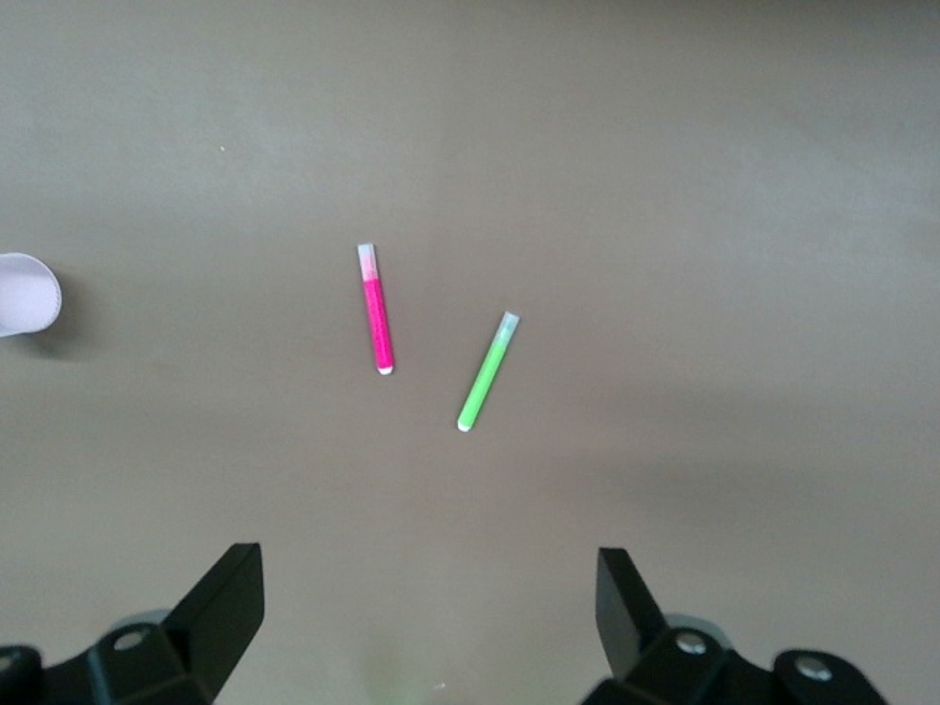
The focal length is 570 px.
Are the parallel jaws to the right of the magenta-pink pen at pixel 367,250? yes
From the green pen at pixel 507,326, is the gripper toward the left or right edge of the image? left
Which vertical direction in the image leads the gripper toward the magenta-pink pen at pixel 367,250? up
